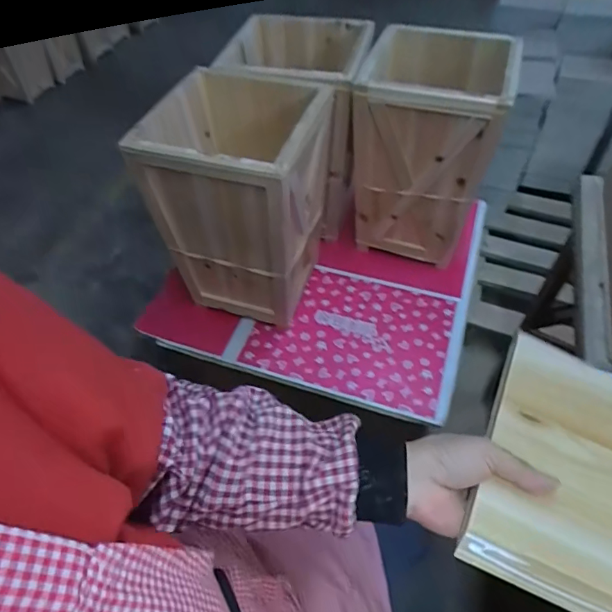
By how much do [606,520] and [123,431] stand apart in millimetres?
380

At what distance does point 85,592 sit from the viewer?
156 mm

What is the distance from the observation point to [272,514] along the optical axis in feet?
1.149

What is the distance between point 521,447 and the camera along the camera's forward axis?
1.305ft

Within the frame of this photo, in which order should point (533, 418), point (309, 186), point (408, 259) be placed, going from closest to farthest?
point (533, 418), point (309, 186), point (408, 259)

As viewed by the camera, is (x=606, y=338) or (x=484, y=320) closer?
(x=606, y=338)

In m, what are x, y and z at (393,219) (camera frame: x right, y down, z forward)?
(0.181, -0.178, 0.946)

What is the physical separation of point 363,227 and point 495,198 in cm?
76.4

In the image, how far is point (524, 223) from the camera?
5.189 ft

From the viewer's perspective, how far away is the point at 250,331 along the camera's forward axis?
89.3 centimetres

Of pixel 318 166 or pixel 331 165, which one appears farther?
pixel 331 165

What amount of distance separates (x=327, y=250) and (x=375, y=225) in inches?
4.56

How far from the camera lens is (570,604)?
1.125ft

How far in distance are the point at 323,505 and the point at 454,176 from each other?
624 millimetres

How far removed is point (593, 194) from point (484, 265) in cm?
78.4

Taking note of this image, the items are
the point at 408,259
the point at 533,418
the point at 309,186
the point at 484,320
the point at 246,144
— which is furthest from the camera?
the point at 484,320

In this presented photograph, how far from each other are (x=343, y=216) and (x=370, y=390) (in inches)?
16.52

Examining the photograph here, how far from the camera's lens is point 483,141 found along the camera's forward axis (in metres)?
0.743

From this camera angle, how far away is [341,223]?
3.366ft

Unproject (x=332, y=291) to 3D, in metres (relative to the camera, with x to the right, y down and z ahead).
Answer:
(0.056, -0.031, 0.956)

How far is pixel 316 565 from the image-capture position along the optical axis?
0.473 metres

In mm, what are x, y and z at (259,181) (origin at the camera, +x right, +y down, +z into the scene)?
(-61, -164, 603)

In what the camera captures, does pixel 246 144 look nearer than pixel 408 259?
Yes
